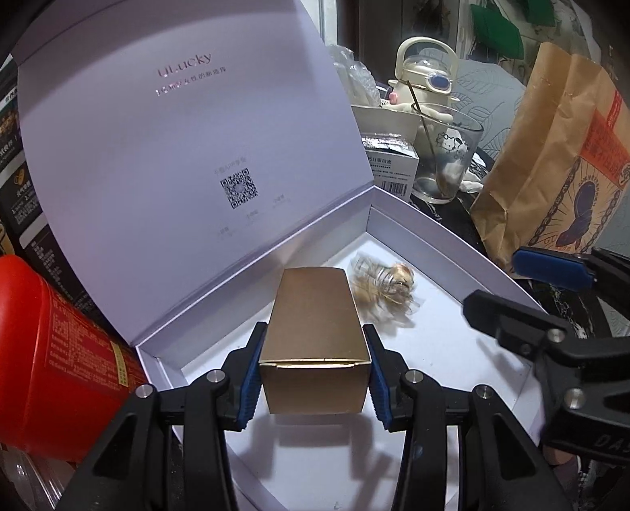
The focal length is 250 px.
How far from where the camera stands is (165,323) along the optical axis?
12.5 cm

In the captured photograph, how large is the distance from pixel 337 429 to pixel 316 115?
21.4cm

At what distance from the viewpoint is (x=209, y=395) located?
64mm

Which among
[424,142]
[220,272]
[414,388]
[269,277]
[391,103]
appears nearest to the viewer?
[414,388]

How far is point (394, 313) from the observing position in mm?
185

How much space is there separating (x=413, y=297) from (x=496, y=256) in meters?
0.107

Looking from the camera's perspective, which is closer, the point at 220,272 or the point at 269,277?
the point at 220,272

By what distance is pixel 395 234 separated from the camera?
0.212 meters

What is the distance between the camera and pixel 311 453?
0.122m

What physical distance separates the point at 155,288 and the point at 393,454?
0.183 m

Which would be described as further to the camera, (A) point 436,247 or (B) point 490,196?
(B) point 490,196

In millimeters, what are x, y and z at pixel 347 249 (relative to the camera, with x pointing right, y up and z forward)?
(30, 6, 226)

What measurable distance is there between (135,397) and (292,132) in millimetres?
163

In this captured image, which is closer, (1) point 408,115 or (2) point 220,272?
(2) point 220,272

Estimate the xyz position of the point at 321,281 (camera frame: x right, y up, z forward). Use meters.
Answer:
(0.004, -0.015, 0.141)

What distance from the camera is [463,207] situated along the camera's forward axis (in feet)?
0.897

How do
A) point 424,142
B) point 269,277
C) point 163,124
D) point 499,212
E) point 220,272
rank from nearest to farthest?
point 163,124, point 220,272, point 269,277, point 499,212, point 424,142

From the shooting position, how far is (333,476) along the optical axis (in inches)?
4.36

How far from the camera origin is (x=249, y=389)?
0.073m

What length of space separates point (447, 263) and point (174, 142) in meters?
0.209

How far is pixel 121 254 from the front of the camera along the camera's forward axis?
0.340 feet

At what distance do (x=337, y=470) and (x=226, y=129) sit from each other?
0.221 meters

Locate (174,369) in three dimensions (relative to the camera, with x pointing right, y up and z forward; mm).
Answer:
(-102, -81, 144)
